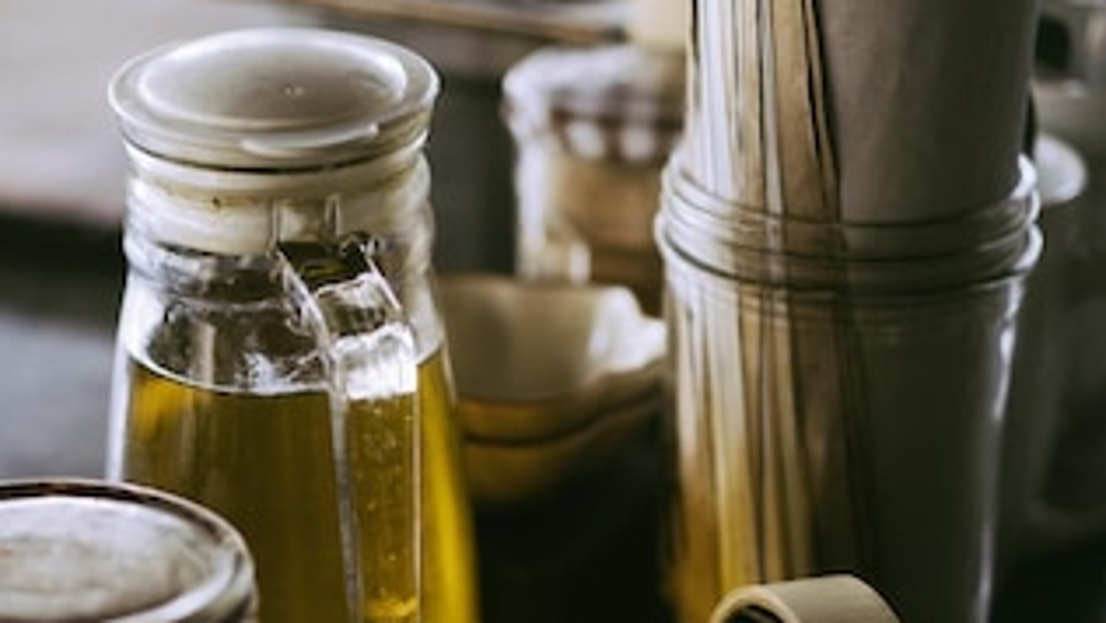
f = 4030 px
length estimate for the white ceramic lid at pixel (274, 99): 0.068 m
